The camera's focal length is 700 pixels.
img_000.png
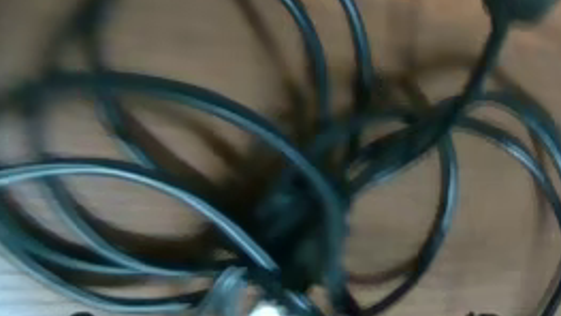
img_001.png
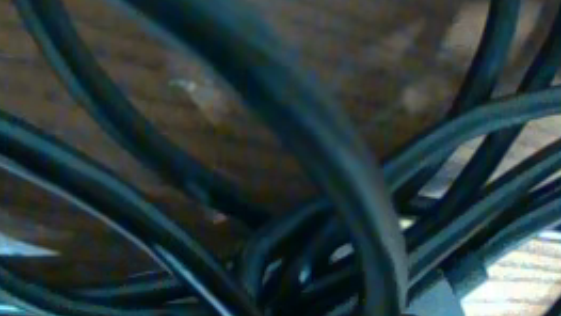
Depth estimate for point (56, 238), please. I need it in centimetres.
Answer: 9.6
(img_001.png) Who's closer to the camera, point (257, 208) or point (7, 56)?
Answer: point (7, 56)
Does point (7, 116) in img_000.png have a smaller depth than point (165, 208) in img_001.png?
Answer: No.
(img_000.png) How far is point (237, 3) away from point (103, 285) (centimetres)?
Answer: 9.3
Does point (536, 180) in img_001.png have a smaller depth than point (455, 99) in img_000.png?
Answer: Yes.
